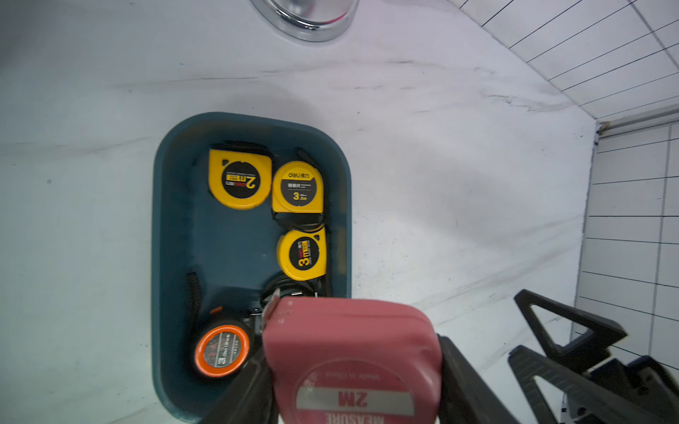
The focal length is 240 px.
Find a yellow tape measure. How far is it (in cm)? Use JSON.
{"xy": [239, 172], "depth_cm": 23.7}
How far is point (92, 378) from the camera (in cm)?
21.3
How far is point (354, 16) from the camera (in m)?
0.316
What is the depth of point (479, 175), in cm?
41.3
